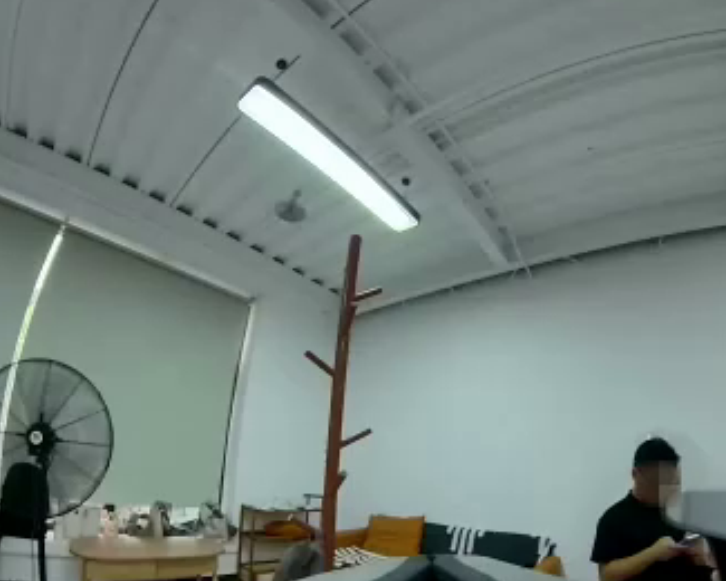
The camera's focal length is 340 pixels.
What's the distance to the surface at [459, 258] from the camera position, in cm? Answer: It's 290.8 centimetres away.
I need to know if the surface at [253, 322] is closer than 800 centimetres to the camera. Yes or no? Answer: Yes.
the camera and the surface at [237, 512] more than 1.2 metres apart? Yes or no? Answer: Yes.
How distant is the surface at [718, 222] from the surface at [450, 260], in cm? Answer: I get 208.5 centimetres.
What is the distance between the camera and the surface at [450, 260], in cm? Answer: It's roughly 297.1 centimetres from the lens.
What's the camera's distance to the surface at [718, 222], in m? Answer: Around 1.558 metres.
